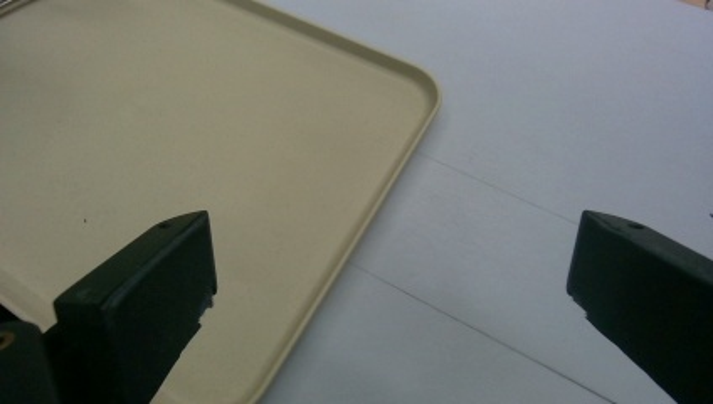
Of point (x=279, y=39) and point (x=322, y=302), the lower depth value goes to point (x=322, y=302).
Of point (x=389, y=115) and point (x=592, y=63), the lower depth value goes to point (x=389, y=115).
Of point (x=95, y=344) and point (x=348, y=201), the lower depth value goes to point (x=95, y=344).
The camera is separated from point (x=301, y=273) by 212 mm.
